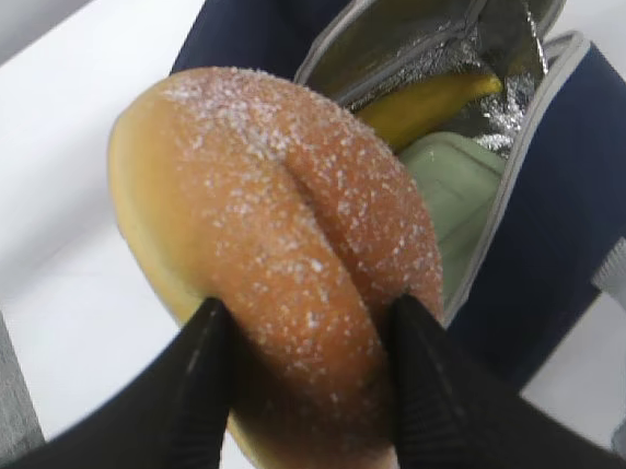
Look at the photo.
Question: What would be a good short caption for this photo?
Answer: Gripper holding a bread roll

Question: What's the depth of the bread located at x=280, y=273 in this frame?
Answer: 100 mm

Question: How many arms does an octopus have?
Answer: An octopus has eight arms.

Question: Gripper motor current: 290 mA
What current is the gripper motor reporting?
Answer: The gripper motor current is 290 mA.

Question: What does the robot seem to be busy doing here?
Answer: It seems to be moving a bread roll into or out of an open bag.

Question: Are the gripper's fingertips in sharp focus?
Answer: No, the dark fingertips at the bottom look blurry.

